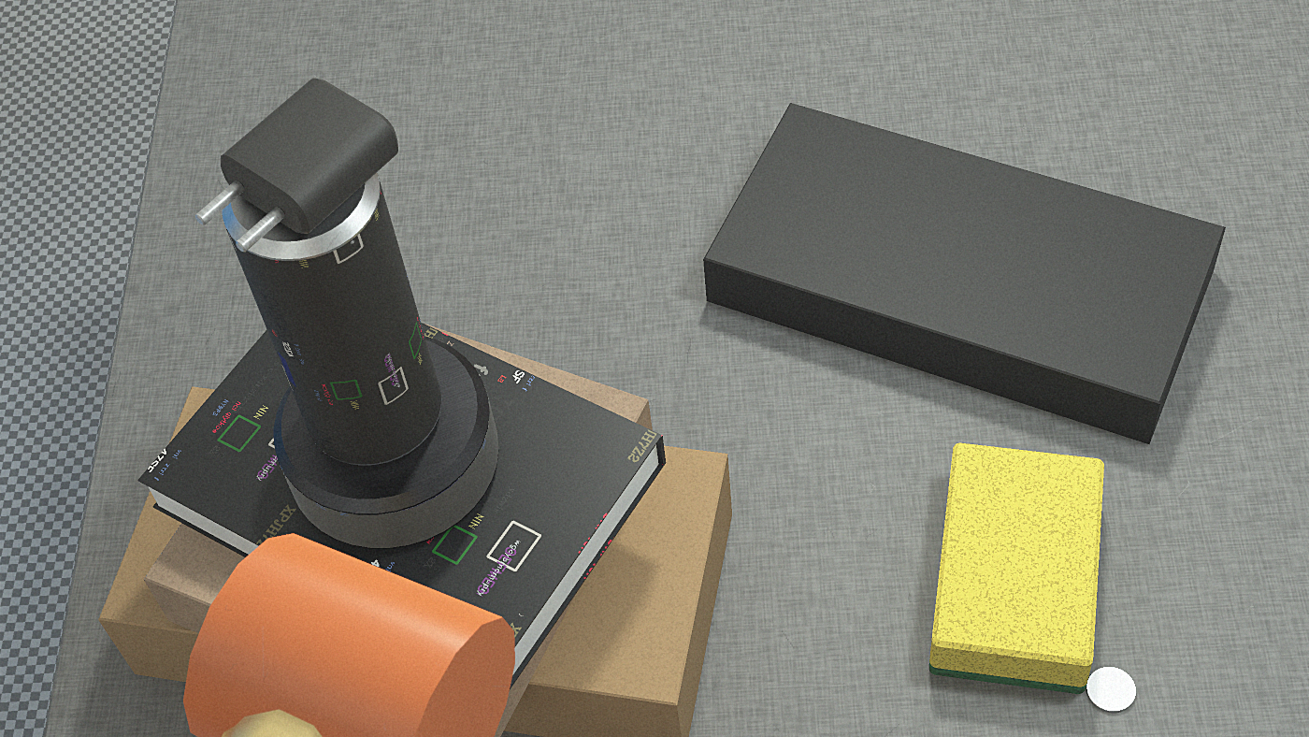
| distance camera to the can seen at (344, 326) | 643 millimetres |
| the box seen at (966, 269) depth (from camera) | 894 millimetres |
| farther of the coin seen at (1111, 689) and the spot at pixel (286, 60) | the spot at pixel (286, 60) |
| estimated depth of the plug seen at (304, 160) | 603 millimetres |
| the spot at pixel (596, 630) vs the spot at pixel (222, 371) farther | the spot at pixel (222, 371) |
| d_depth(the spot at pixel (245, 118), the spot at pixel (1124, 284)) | 151 millimetres |
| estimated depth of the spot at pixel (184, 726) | 825 millimetres |
